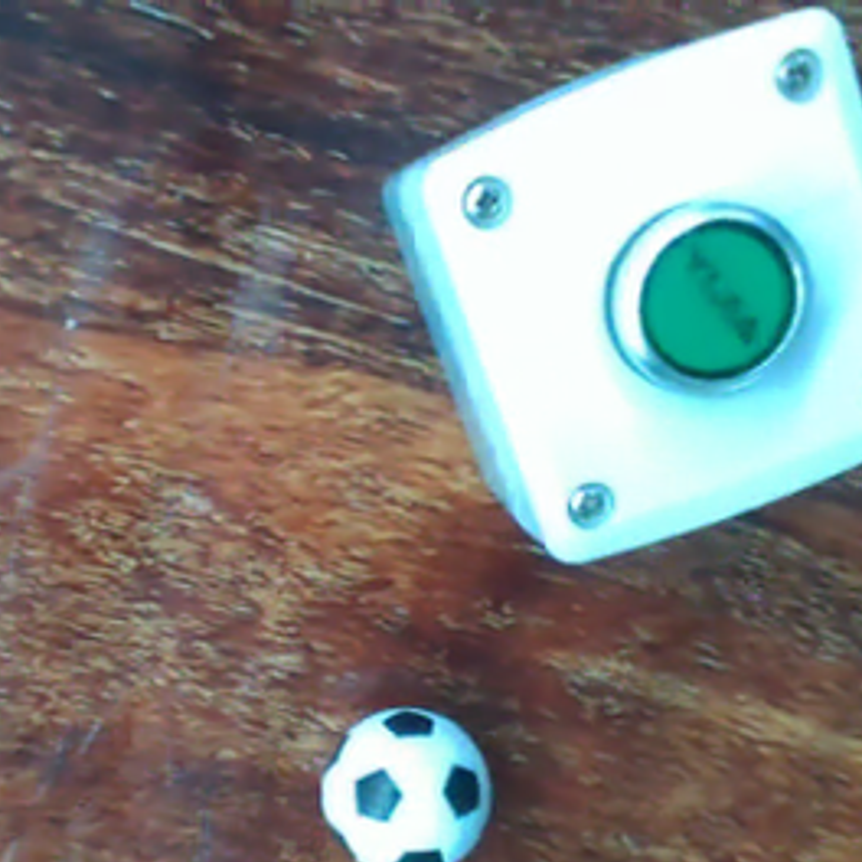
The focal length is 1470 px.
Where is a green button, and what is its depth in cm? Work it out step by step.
Pixel: (719, 298)
Edge pixels: (660, 359), (778, 242)
Apparent span = √((778 − 660)² + (359 − 242)²) = 166 px
Real span ≈ 2.5 cm
Depth = focal length × real span ÷ apparent span = 1470 × 2.5 ÷ 166 = 22.1 cm
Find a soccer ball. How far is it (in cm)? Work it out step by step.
Pixel: (409, 782)
Edge pixels: (336, 758), (482, 831)
Apparent span = √((482 − 336)² + (831 − 758)²) = 163 px
Real span ≈ 3.4 cm
Depth = focal length × real span ÷ apparent span = 1470 × 3.4 ÷ 163 = 30.7 cm
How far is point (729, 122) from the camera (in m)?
0.231
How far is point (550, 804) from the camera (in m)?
0.335
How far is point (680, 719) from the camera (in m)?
0.332
